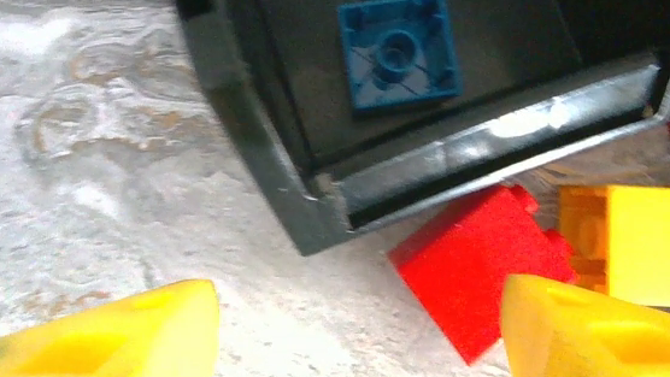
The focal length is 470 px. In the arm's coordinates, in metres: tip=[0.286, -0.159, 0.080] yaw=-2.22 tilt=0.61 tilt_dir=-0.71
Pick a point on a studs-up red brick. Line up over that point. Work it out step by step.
Studs-up red brick: pixel (456, 263)
Going straight down, the gripper lands at: (349, 262)
Gap right in the image ≈ 0.028 m
Gap up in the image ≈ 0.003 m
Image right, in the arm's axes = (cos(yaw), sin(yaw)) = (cos(-2.22), sin(-2.22)) = (-0.605, -0.797)
Image up, in the arm's axes = (-sin(yaw), cos(yaw)) = (0.797, -0.605)
Move = gap right × image right + gap up × image up = 0.028 × (-0.605, -0.797) + 0.003 × (0.797, -0.605) = (-0.015, -0.024) m
Goal = tip + move = (0.286, -0.159) + (-0.015, -0.024) = (0.271, -0.183) m
Distance to move = √((-0.015)² + (-0.024)²) = 0.028 m
Lined up to begin with (within 0.02 m)? 0.028 ≥ 0.02, so no
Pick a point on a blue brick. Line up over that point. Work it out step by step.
Blue brick: pixel (397, 40)
Going straight down, the gripper lands at: (349, 262)
Gap right in the image ≈ 0.014 m
Gap up in the image ≈ 0.068 m
Image right, in the arm's axes = (cos(yaw), sin(yaw)) = (cos(-2.22), sin(-2.22)) = (-0.605, -0.797)
Image up, in the arm's axes = (-sin(yaw), cos(yaw)) = (0.797, -0.605)
Move = gap right × image right + gap up × image up = 0.014 × (-0.605, -0.797) + 0.068 × (0.797, -0.605) = (0.046, -0.052) m
Goal = tip + move = (0.286, -0.159) + (0.046, -0.052) = (0.332, -0.211) m
Distance to move = √(0.046² + (-0.052)²) = 0.069 m
Lined up to begin with (within 0.02 m)? 0.069 ≥ 0.02, so no
